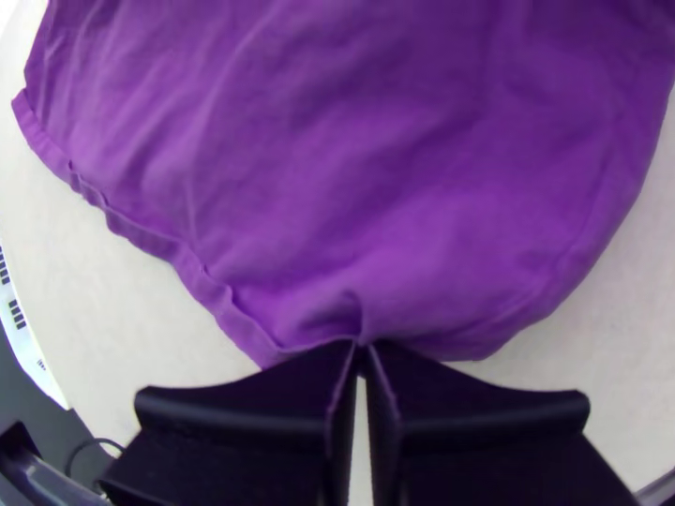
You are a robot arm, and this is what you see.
Input: The shirt at (402,186) and the spot at (364,465): distance?
[1] 94.4 centimetres
[2] 53.3 centimetres
[3] 30.1 centimetres
[4] 17.0 centimetres
Output: 4
Input: The spot at (169,334) and the spot at (172,303): distance?
[1] 5.1 centimetres
[2] 2.7 centimetres
[3] 1.5 centimetres
[4] 0.8 centimetres
Output: 2
Input: The spot at (455,47) and the spot at (366,468): distance?
[1] 48.3 centimetres
[2] 32.6 centimetres
[3] 22.1 centimetres
Output: 3
Input: The spot at (233,61) and the spot at (406,103): distance?
[1] 2.3 centimetres
[2] 6.5 centimetres
[3] 4.6 centimetres
[4] 3.3 centimetres
Output: 2
Input: From the camera, how far is the spot at (233,61)?
[1] 79.7 centimetres
[2] 39.8 centimetres
[3] 19.9 centimetres
[4] 9.9 centimetres
Output: 4
Input: Find the distance between the shirt at (402,186) and the camera.
[1] 10.0 centimetres
[2] 3.6 centimetres
[3] 6.0 centimetres
[4] 16.7 centimetres
Output: 1
Input: Is the spot at (366,468) out past 8 centimetres from the camera?
[1] Yes
[2] No
Output: 1
